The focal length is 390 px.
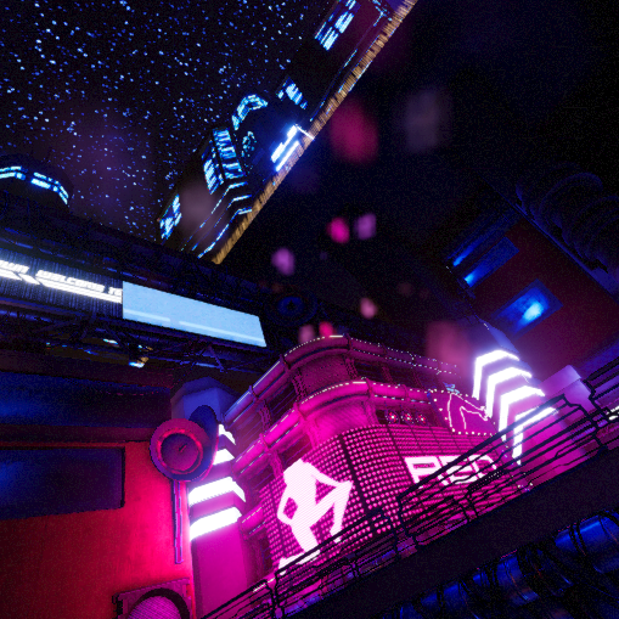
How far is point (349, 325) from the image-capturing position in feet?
167

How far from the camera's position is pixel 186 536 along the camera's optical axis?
2432 cm

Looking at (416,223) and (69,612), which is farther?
(416,223)

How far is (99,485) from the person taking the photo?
23.5 meters

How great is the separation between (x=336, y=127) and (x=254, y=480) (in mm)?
52117

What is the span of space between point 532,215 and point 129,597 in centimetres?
5182

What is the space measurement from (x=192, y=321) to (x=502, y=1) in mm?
53904

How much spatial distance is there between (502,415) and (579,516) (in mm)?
39891

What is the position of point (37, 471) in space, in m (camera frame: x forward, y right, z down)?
(22.19, -14.42, 8.54)

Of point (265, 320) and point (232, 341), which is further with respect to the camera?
point (265, 320)

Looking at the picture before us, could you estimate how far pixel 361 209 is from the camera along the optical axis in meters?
64.6

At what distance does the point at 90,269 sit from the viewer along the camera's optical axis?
103ft

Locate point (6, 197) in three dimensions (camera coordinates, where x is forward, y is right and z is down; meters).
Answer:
(27.40, -20.52, -7.70)

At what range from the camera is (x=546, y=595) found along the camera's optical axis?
26.6ft

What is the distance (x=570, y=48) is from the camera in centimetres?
5251

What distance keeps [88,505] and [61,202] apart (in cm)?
7715

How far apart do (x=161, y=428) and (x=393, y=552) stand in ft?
51.5

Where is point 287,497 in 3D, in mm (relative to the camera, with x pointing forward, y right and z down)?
(27920, -1413, 12993)

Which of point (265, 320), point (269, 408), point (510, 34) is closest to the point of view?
point (269, 408)

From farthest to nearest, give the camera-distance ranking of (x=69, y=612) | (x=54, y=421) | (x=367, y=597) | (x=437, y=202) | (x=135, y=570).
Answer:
(x=437, y=202) → (x=54, y=421) → (x=135, y=570) → (x=69, y=612) → (x=367, y=597)

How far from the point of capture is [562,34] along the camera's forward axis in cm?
5066

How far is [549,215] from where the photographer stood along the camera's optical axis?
42.9m

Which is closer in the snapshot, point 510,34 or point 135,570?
point 135,570
